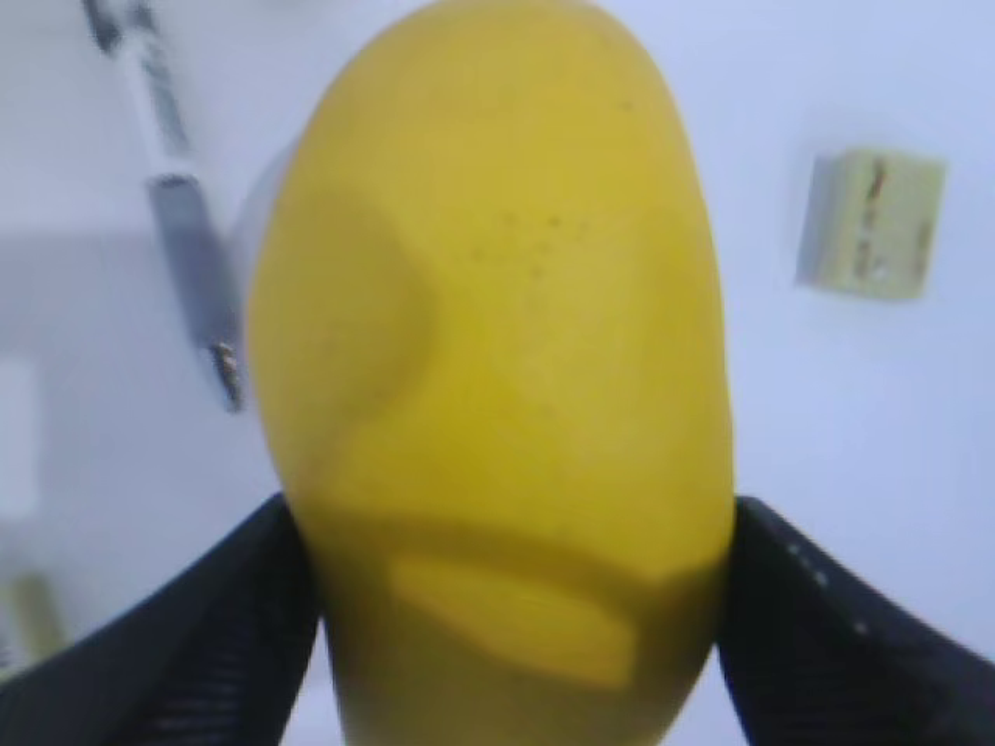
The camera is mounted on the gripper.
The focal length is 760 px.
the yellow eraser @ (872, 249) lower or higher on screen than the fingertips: higher
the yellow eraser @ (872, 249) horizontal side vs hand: right
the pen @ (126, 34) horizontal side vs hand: left
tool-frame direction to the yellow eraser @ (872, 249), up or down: up
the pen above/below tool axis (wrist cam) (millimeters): 79 up
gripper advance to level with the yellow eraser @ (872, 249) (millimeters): 71
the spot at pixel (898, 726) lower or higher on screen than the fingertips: lower
